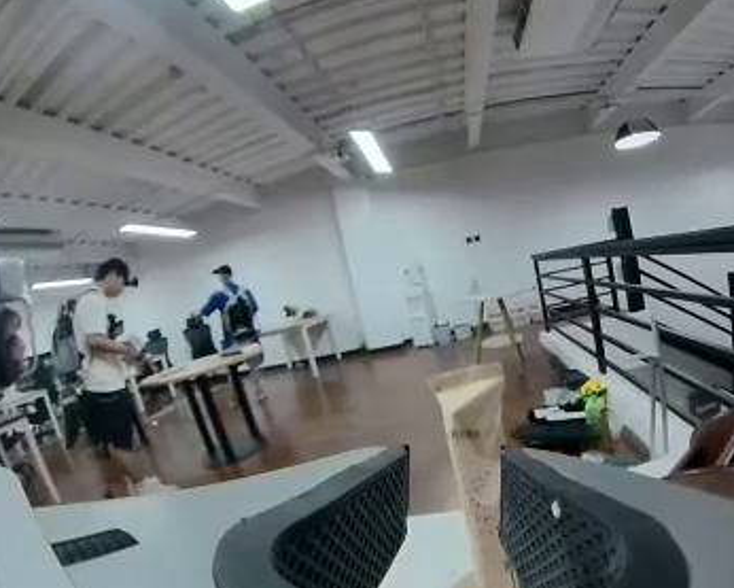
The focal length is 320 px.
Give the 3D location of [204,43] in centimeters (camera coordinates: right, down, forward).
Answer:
(-111.8, -156.1, 173.8)

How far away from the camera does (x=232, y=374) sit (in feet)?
8.642

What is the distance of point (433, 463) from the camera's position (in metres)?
1.653

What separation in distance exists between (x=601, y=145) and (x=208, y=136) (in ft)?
16.666

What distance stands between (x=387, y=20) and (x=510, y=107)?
7.558 ft

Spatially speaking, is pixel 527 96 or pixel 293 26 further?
pixel 527 96

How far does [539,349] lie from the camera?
3.014 meters

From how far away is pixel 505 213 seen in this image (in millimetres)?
4153

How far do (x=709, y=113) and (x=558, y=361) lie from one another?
5.031 metres

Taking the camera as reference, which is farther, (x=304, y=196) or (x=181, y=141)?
(x=304, y=196)

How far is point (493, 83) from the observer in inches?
117.25

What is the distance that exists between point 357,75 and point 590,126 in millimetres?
3312

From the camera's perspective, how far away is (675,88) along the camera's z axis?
265.1 centimetres

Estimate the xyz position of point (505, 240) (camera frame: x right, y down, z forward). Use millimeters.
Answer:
(1939, -769, 4204)

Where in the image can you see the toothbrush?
(474, 508)

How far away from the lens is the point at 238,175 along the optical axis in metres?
4.479

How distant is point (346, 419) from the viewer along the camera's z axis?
261.6 cm

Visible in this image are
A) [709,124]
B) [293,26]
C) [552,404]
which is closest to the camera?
[552,404]
